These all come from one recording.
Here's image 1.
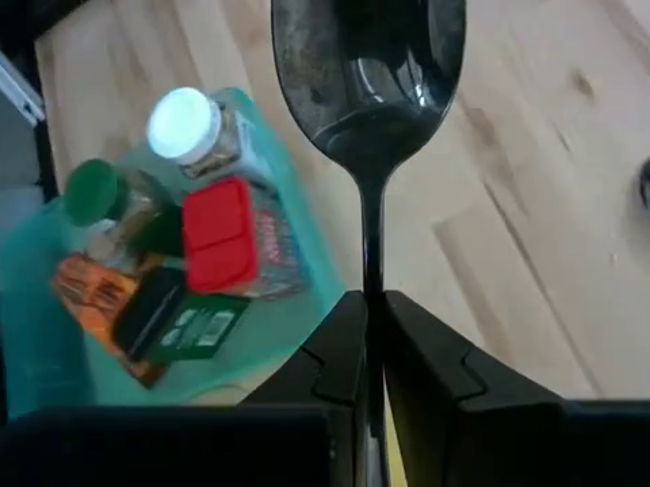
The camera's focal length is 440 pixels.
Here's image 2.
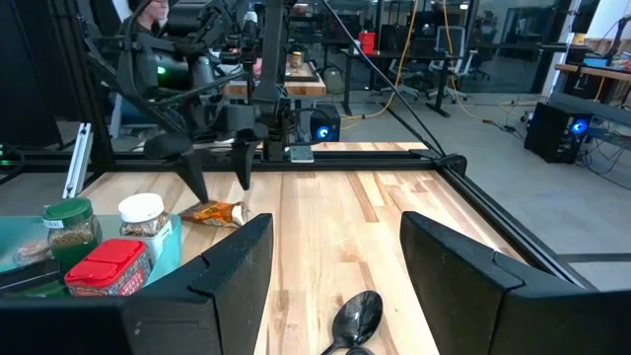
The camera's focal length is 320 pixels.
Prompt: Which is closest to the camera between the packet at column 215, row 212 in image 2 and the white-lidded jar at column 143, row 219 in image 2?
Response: In the comparison between the packet at column 215, row 212 in image 2 and the white-lidded jar at column 143, row 219 in image 2, the closer to the camera is the white-lidded jar.

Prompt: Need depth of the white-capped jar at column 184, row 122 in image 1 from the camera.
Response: The distance between the lens and the white-capped jar at column 184, row 122 in image 1 is 0.259 meters.

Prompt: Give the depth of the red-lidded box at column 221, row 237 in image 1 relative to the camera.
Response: Relative to the camera, the red-lidded box at column 221, row 237 in image 1 sits at a depth of 0.266 meters.

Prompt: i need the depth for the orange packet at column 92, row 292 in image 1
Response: The estimated depth of the orange packet at column 92, row 292 in image 1 from the camera is 0.367 meters.

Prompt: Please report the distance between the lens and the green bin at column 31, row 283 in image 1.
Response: The depth of the green bin at column 31, row 283 in image 1 is 0.370 meters.

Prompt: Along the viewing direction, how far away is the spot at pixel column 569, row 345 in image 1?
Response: The distance between the camera and the spot at pixel column 569, row 345 in image 1 comes out to 0.266 meters.

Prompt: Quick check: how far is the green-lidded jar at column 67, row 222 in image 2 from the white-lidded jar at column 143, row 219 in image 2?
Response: The white-lidded jar at column 143, row 219 in image 2 lies at a distance from the green-lidded jar at column 67, row 222 in image 2 of about 0.075 meters.

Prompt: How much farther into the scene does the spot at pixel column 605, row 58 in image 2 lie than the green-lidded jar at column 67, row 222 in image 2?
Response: The difference in camera distance, the spot at pixel column 605, row 58 in image 2 minus the green-lidded jar at column 67, row 222 in image 2, is 2.583 meters.

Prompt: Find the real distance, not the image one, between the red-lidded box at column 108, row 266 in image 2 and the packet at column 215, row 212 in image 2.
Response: Straight-line distance, the red-lidded box at column 108, row 266 in image 2 to the packet at column 215, row 212 in image 2: 0.213 meters.

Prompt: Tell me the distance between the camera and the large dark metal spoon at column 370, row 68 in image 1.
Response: The depth of the large dark metal spoon at column 370, row 68 in image 1 is 0.098 meters.

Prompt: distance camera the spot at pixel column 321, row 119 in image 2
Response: The spot at pixel column 321, row 119 in image 2 sits 2.304 meters from the camera.

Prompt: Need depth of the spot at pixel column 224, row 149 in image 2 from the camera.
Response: Measured from the camera, the spot at pixel column 224, row 149 in image 2 is 0.747 meters away.

